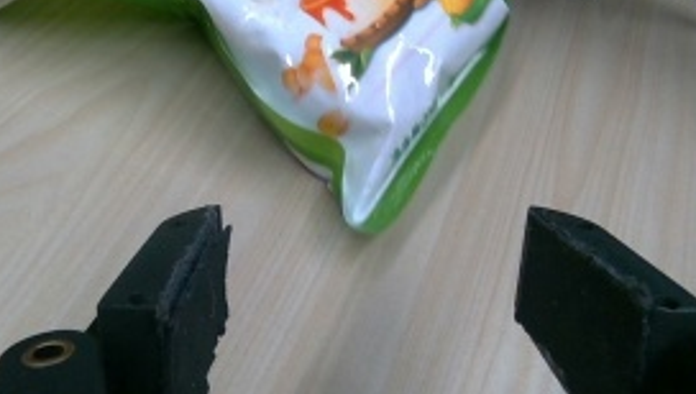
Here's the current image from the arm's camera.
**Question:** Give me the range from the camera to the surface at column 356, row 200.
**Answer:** 17.7 centimeters.

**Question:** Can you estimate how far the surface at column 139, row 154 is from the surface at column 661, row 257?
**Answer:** 19.2 centimeters.

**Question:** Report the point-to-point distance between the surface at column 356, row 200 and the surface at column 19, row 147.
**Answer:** 12.1 centimeters.

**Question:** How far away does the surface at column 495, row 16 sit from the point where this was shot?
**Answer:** 21.1 centimeters.

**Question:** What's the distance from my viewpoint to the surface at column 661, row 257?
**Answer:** 20.4 centimeters.

